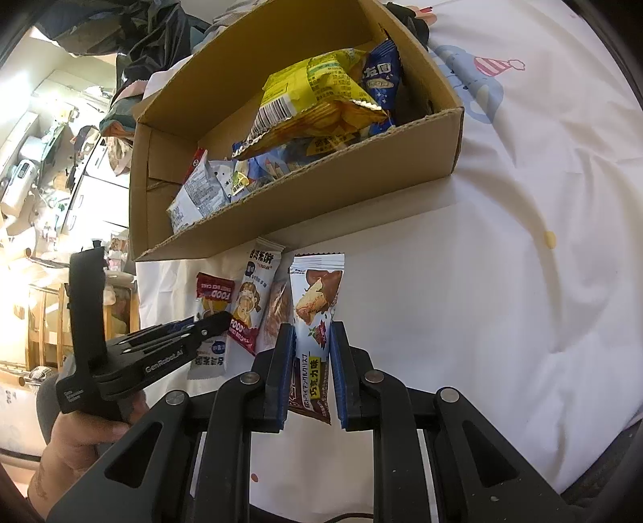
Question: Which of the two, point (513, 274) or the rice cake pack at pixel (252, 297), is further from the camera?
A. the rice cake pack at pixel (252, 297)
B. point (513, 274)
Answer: A

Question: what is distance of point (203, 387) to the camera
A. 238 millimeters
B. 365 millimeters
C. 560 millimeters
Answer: A

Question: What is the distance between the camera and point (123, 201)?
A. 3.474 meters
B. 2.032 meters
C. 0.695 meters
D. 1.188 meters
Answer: B

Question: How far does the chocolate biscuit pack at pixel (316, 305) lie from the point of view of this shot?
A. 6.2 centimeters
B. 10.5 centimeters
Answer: B

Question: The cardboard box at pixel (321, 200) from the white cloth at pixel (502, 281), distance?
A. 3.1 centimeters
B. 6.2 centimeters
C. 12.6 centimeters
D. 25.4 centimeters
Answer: C

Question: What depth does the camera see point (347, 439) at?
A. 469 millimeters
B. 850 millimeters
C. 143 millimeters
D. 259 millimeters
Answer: C

